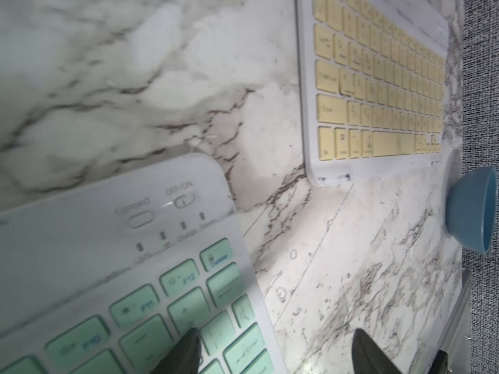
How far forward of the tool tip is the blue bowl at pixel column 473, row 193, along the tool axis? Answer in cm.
roughly 21.8 centimetres
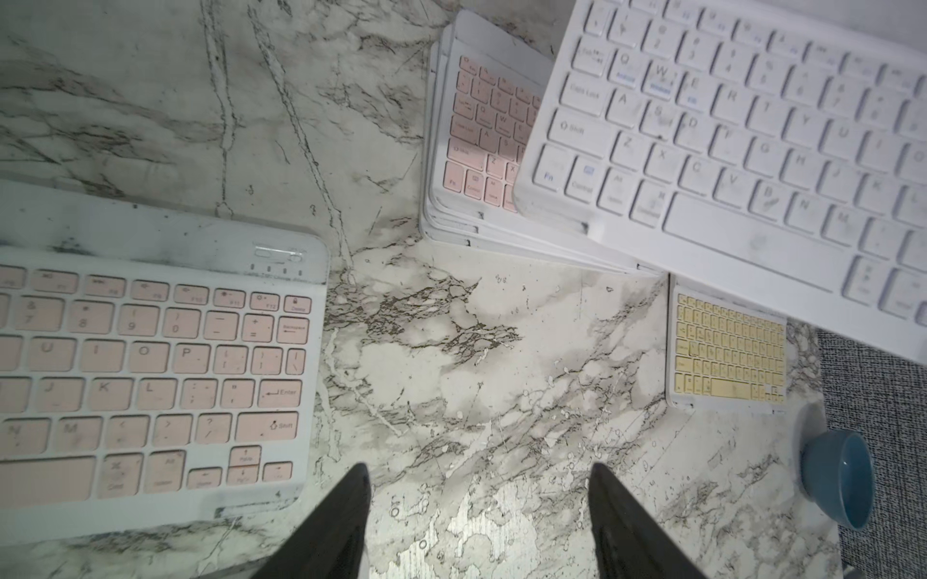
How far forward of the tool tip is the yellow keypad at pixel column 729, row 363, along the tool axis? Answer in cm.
roughly 24.8 centimetres
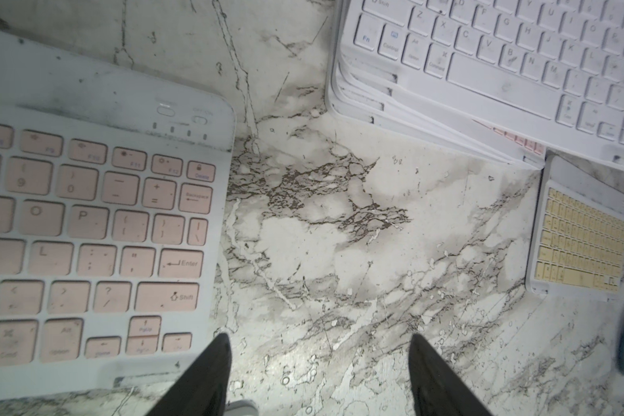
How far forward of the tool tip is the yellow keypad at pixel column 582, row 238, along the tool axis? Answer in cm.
roughly 22.3 centimetres
